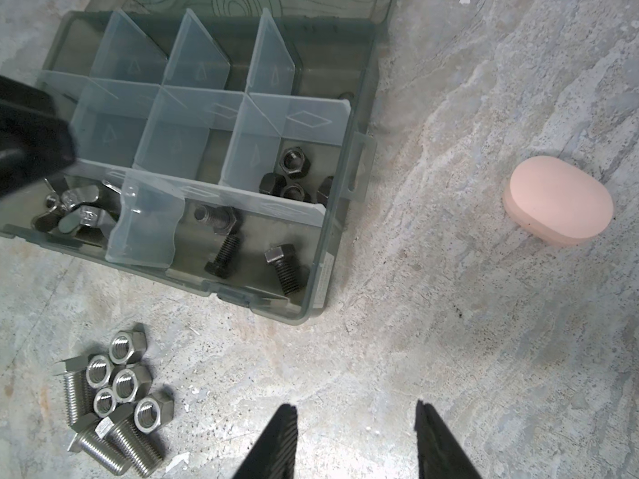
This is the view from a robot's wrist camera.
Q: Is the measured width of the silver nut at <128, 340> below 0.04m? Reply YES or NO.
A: YES
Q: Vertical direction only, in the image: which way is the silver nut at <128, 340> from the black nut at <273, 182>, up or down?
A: down
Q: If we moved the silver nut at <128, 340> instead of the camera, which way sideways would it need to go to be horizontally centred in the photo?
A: right
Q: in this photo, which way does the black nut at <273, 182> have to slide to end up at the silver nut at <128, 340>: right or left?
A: left
